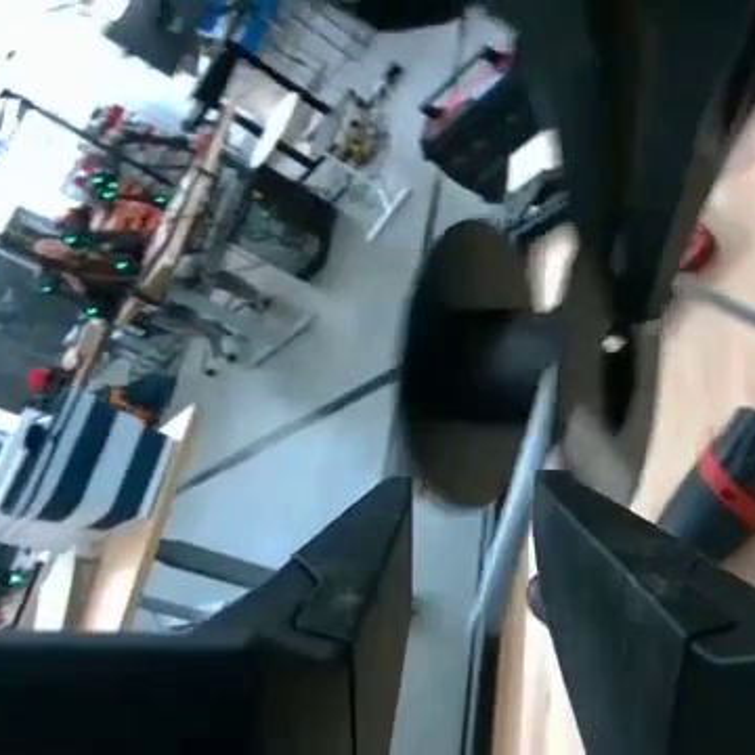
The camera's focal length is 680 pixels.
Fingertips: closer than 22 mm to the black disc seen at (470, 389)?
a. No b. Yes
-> a.
